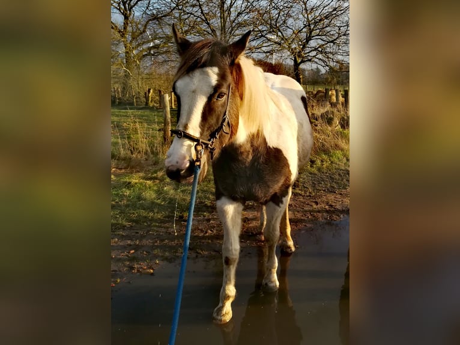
Tell me how far into the scene the pinto horse sits, measured from the camera. [metres] -> About 2.34 metres
